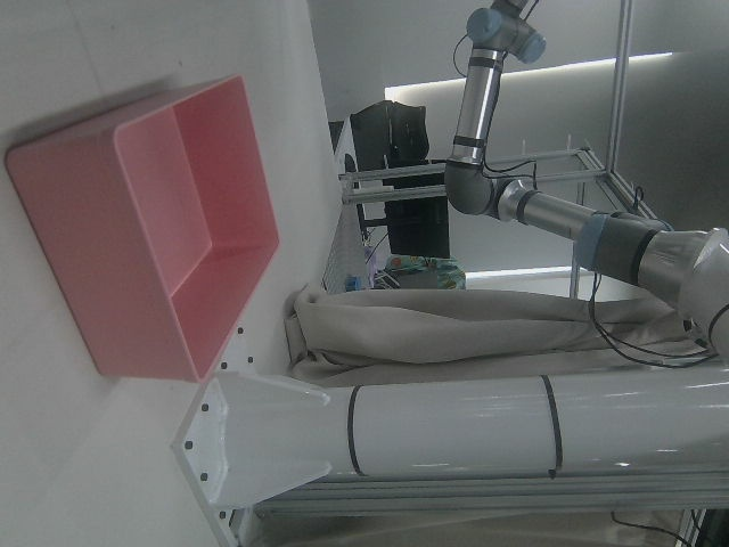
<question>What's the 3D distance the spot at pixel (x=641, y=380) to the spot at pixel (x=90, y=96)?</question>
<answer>approx. 72.7 cm</answer>
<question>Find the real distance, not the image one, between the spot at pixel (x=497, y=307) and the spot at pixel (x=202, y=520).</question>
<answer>approx. 71.4 cm</answer>
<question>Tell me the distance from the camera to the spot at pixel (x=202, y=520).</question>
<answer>approx. 68.0 cm</answer>
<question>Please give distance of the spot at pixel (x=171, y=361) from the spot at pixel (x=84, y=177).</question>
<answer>approx. 17.7 cm</answer>
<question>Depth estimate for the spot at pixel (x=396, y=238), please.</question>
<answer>approx. 277.7 cm</answer>
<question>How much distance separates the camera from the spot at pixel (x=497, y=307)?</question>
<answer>approx. 113.3 cm</answer>
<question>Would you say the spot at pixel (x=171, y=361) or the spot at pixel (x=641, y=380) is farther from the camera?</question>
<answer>the spot at pixel (x=641, y=380)</answer>
